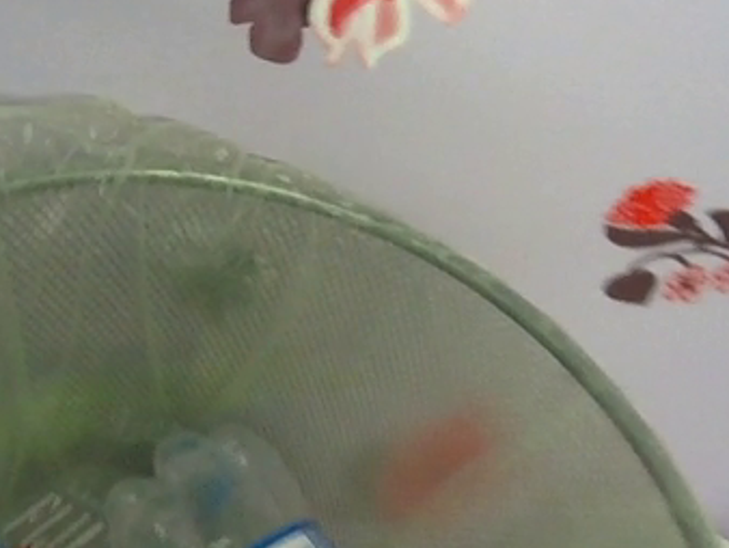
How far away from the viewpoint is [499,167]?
32.1 cm

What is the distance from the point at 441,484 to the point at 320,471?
5.9cm

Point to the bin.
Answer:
(281, 199)

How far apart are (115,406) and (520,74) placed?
7.77 inches

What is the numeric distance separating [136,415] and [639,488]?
196 mm

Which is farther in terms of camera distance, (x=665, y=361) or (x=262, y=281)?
(x=665, y=361)

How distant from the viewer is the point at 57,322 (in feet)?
0.938

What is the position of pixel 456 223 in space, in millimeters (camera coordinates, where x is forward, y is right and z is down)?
(335, 35, -19)

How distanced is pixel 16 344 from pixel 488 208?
180mm

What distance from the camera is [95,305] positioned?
293 mm

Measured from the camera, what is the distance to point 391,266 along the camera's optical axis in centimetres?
30.2

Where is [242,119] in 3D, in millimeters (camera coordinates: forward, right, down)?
(291, -42, -52)

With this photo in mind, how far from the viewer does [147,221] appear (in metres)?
0.282

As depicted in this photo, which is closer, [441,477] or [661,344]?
[441,477]

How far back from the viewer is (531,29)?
0.938 feet

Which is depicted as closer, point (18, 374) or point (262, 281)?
point (18, 374)

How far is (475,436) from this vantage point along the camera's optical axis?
299 mm

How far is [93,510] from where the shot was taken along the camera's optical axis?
29.4 centimetres
